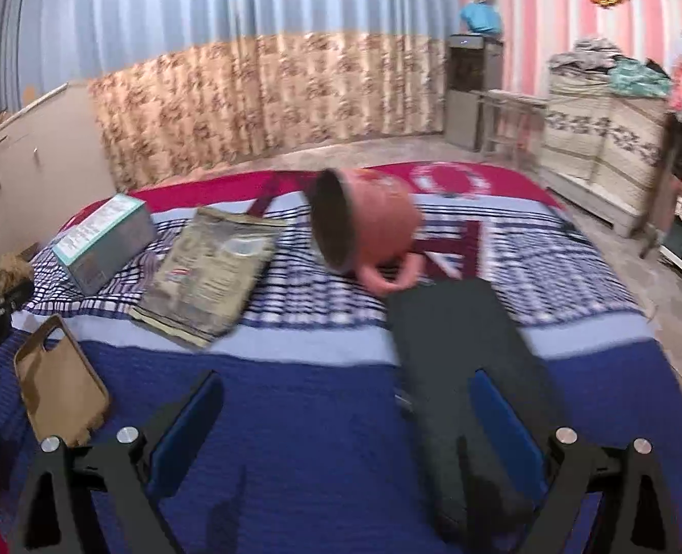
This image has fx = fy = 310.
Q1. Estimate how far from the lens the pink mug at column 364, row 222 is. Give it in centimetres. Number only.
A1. 20.2

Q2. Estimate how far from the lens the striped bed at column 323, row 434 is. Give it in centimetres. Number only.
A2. 14.5

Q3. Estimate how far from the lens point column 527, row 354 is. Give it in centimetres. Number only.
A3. 15.2

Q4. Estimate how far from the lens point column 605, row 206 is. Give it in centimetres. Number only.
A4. 128.2

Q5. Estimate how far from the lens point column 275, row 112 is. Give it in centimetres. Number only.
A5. 206.0

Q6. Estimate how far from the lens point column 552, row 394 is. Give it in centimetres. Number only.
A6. 13.1

